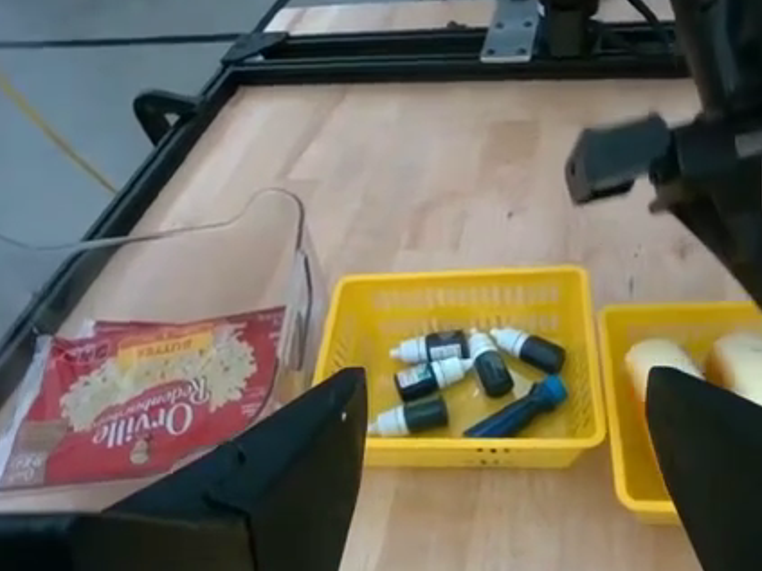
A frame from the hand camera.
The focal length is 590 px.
pointing at the popcorn bag at (141, 404): required horizontal and vertical move
Use a full sentence. Getting the TCP in line with the popcorn bag at (141, 404) takes 19.1 cm left and 12.5 cm down.
